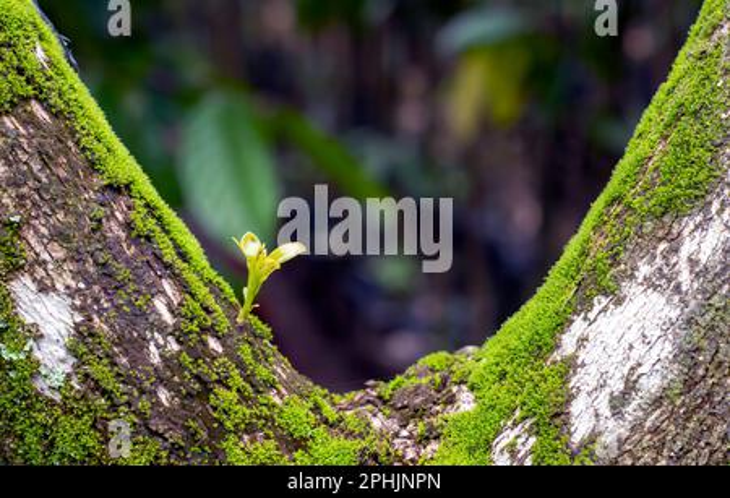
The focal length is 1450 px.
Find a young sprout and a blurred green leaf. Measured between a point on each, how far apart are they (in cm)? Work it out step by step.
Young sprout: at (261, 265), depth ≈ 72.3 cm
Blurred green leaf: at (229, 169), depth ≈ 128.1 cm
Offset across the image ≈ 10.4 cm
Depth offset = 128.1 - 72.3 = 55.8 cm
Total distance = sqrt(offset across the image^2 + depth offset^2) = sqrt(10.4^2 + 55.8^2) = 56.8 cm
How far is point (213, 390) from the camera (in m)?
0.693
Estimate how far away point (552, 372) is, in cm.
69.6
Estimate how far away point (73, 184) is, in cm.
69.0
